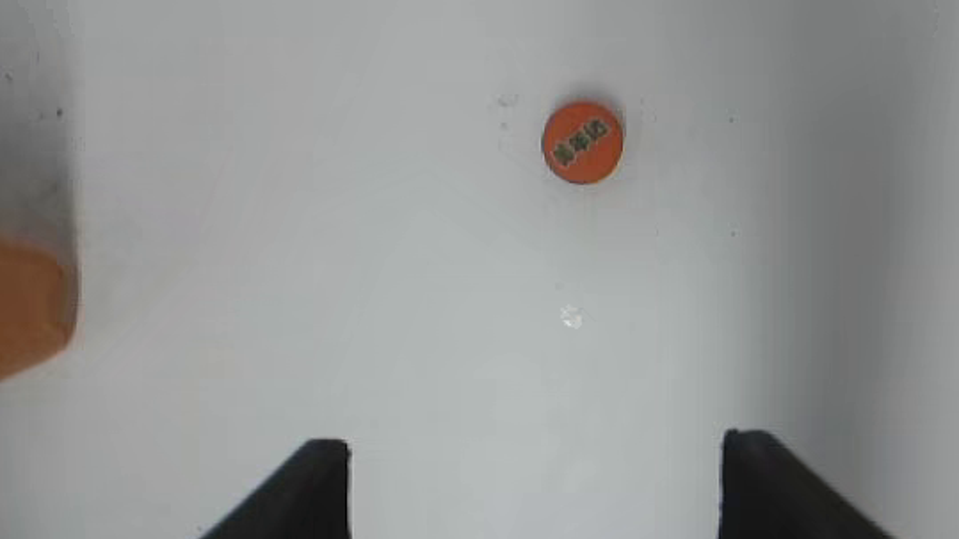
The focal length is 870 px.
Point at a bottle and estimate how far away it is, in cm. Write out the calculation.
Position in the image: (16, 305)
Edges: (24, 242), (24, 370)
Size in the image = 370 − 242 = 128 px
Physical size ≈ 4.9 cm
Depth = focal length × physical size / size in the image = 870 × 4.9 / 128 = 33.3 cm
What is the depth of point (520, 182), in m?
0.315
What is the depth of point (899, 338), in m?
0.306
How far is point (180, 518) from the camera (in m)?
0.358
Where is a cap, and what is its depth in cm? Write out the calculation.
Position in the image: (580, 141)
Edges: (582, 100), (582, 184)
Size in the image = 184 − 100 = 84 px
Physical size ≈ 2.8 cm
Depth = focal length × physical size / size in the image = 870 × 2.8 / 84 = 29.0 cm
